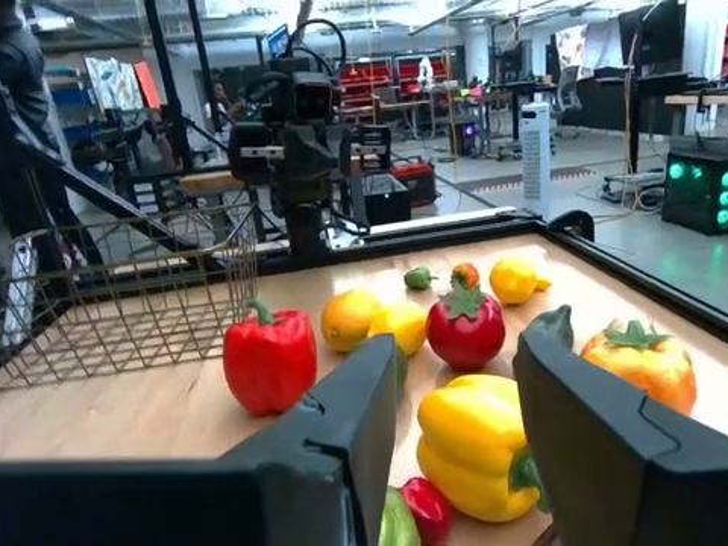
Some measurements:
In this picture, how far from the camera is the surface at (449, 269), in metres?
approximately 0.651 metres
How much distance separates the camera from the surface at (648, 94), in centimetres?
approximately 297.7 centimetres
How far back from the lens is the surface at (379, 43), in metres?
approximately 4.305 metres
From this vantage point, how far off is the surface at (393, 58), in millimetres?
approximately 4327 millimetres
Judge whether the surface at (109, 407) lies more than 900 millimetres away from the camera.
no
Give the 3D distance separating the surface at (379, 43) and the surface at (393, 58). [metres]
approximately 0.172 metres
